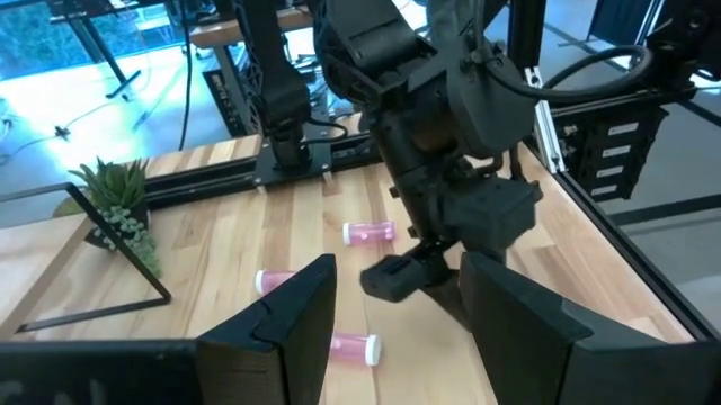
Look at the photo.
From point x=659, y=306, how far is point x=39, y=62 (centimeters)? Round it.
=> 528
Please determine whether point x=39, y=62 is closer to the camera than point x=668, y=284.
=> no
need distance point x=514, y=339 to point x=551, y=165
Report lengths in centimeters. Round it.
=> 49
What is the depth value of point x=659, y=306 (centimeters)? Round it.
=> 33
